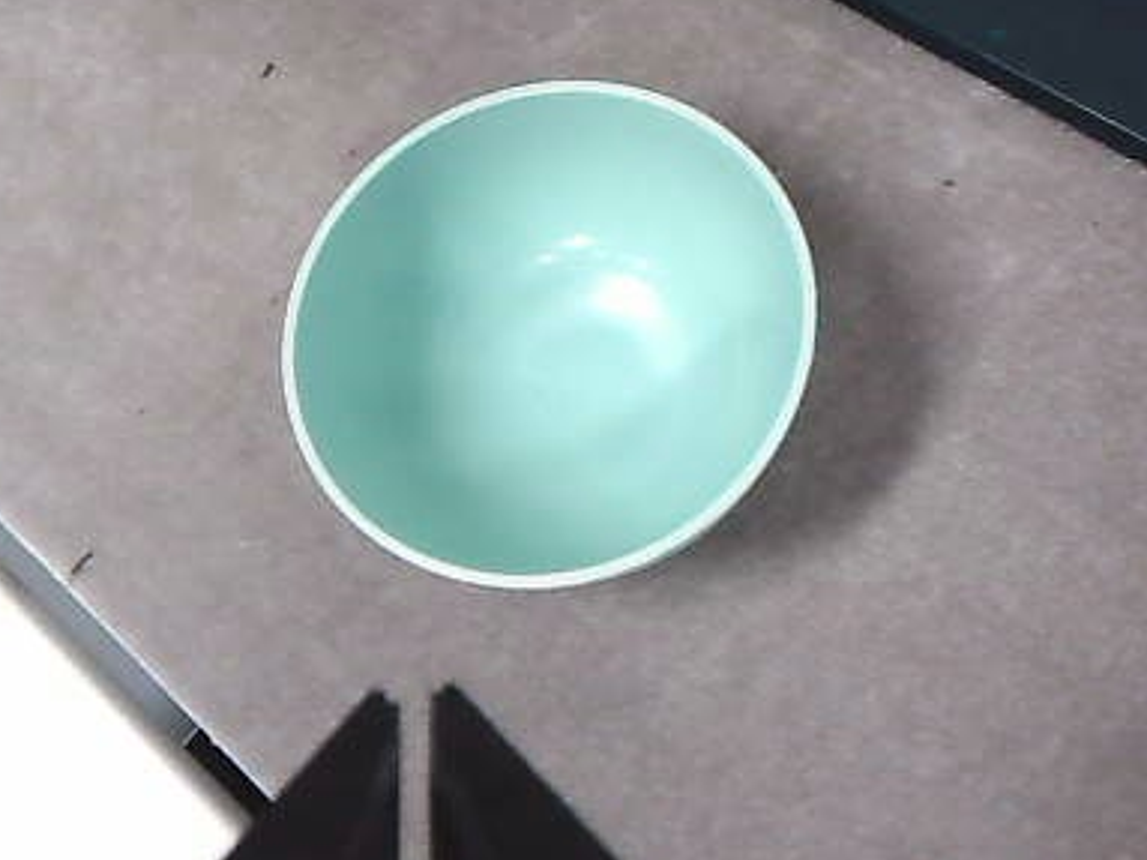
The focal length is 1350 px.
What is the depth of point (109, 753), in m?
0.36
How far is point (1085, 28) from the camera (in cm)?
33.4
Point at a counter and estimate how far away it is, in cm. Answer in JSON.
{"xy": [983, 684], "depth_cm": 29.8}
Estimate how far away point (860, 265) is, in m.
0.34
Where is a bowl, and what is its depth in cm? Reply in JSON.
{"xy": [549, 331], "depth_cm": 35.6}
